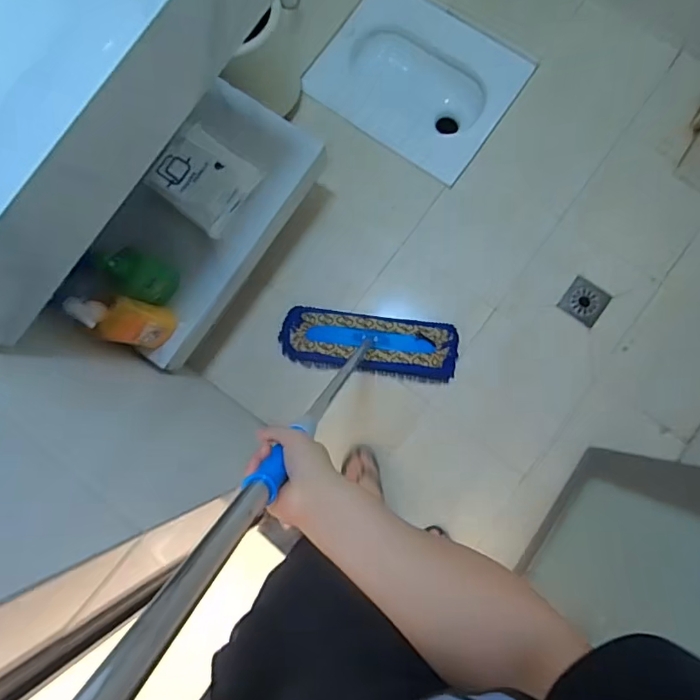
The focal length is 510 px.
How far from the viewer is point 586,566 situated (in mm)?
1003

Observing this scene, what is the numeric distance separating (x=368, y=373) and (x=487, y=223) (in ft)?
1.710

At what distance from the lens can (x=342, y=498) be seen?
45.3 cm

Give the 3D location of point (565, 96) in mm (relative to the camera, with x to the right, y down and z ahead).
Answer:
(640, -753, 1465)

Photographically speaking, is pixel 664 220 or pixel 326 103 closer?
pixel 664 220

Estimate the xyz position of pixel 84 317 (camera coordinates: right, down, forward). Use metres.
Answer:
(-0.439, -0.055, 0.863)

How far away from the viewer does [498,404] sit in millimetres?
1325

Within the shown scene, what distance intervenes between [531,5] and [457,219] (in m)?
0.727

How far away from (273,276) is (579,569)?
3.303 feet

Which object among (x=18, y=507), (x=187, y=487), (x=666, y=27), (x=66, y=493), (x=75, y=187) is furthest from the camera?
(x=666, y=27)

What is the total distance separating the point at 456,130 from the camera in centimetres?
159.6

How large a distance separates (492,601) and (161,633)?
0.215m

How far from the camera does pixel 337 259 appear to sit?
140.6cm

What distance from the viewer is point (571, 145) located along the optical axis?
1486 mm

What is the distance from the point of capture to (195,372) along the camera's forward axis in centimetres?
134.1

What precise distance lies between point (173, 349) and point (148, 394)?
11.1 cm

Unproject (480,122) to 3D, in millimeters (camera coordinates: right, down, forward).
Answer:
(407, -707, 1544)

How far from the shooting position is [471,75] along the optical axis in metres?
1.553

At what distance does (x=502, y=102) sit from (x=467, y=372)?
847mm

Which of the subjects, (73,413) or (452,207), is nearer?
(73,413)

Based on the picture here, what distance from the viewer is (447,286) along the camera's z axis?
4.510 ft

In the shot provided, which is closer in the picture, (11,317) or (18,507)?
(11,317)

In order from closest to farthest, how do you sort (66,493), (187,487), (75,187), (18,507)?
(75,187) → (18,507) → (66,493) → (187,487)
